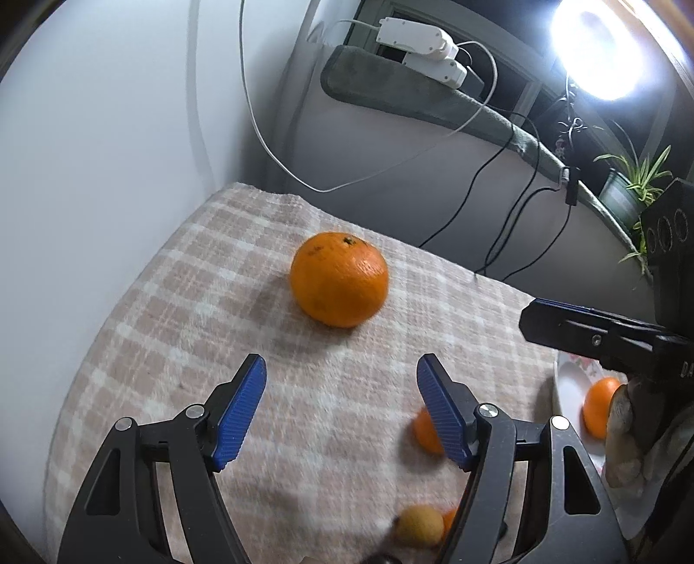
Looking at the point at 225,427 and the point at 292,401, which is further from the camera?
the point at 292,401

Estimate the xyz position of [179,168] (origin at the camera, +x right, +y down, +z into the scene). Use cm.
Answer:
(-13.6, -10.0, 17.7)

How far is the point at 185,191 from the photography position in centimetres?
20.1

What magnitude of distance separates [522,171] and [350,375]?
1.315 ft

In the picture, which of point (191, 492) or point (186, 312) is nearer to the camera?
point (191, 492)

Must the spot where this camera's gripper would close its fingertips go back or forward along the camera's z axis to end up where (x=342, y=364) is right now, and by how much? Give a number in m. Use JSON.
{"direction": "forward", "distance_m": 0.047}

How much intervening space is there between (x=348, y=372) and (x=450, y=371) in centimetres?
9.0

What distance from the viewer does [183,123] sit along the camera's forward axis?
15.2 cm

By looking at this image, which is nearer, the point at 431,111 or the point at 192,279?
the point at 192,279

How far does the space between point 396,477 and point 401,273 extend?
0.610 ft

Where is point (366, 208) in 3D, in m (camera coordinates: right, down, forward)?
(0.041, -0.132, 0.428)

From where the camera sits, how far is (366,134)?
34.3cm

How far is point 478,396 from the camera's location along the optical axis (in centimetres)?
19.1

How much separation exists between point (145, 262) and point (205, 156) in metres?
0.117

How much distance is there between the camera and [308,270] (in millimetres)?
171

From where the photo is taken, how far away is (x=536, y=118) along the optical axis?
0.735 meters

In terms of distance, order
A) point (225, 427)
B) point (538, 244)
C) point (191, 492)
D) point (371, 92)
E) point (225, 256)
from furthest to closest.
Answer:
point (538, 244) → point (371, 92) → point (225, 256) → point (225, 427) → point (191, 492)

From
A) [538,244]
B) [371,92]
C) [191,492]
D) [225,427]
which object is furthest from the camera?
[538,244]

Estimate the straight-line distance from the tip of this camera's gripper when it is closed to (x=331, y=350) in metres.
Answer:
0.053

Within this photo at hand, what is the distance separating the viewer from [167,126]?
0.135 meters

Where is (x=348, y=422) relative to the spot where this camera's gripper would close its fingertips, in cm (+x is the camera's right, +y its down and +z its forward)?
(0.4, 4.8, 1.9)

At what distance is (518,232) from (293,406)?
46.9 cm

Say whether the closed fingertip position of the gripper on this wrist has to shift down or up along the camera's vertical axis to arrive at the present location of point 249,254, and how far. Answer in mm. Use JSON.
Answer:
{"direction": "up", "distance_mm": 63}

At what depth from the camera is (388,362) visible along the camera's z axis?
0.190 metres

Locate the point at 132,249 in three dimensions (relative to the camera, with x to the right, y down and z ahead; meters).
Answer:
(-0.155, -0.028, 0.151)

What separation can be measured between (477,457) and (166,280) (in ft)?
0.701

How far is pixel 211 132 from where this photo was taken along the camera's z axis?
0.200m
